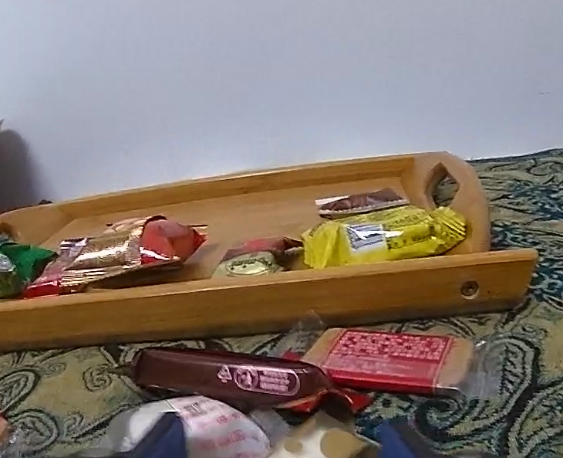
**Question:** How long would a straight line from the bamboo tray at (214, 313) to the white-pink snack at (214, 432) be? (Unit: inches) Answer in JSON.
**Answer:** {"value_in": 3.5}

**Question:** Compare the brown bar at (237, 380) with the bamboo tray at (214, 313): which one is closer to the camera? Answer in JSON.
**Answer:** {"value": "brown bar"}

**Question:** Estimate the depth separation of the spot at (204, 130) relative to the spot at (93, 307). (Unit: inches) Answer in JSON.
**Answer:** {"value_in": 17.5}

**Question:** Range to the spot at (82, 414)? (Unit: inches) Answer in JSON.
**Answer:** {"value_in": 8.4}

**Question:** How far would I have to move to get from the spot at (93, 307) to the brown bar at (237, 380) in a straight line? (Unit: inches) Answer in JSON.
**Answer:** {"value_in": 4.2}

**Question:** What depth would a depth sensor at the camera report for the white-pink snack at (214, 432)? (Unit: inches) Answer in JSON.
**Answer:** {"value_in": 6.8}

**Question:** how much deeper in the frame is the spot at (5, 399) than the spot at (268, 391)
(Unit: inches) Answer in JSON.
**Answer:** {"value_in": 1.9}

